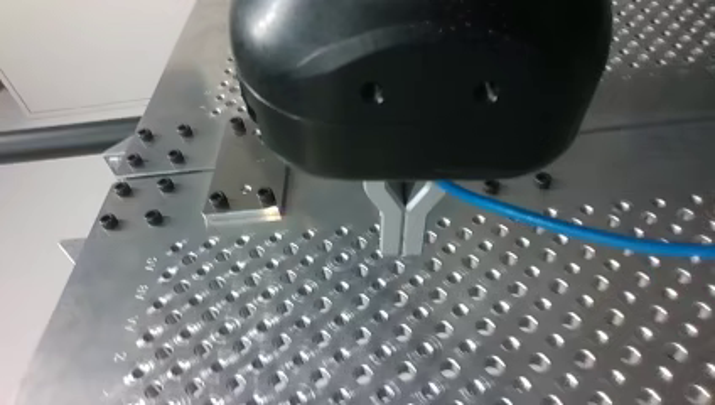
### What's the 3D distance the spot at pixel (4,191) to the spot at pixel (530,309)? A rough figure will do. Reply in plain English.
The distance of the spot at pixel (4,191) from the spot at pixel (530,309) is about 167 centimeters.

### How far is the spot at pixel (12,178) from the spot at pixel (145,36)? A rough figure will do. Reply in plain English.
The estimated distance from the spot at pixel (145,36) to the spot at pixel (12,178) is 58 centimeters.

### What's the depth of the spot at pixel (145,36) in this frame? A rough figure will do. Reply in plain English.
The camera sees the spot at pixel (145,36) at a depth of 152 centimeters.

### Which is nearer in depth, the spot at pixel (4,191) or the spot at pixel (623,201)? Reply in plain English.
Between the spot at pixel (623,201) and the spot at pixel (4,191), the nearer to the camera turns out to be the spot at pixel (623,201).

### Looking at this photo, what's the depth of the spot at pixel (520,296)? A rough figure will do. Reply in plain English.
Seen from the camera, the spot at pixel (520,296) lies at a depth of 26 centimeters.

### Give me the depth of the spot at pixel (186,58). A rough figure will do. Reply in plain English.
The spot at pixel (186,58) appears at a camera distance of 47 centimeters.

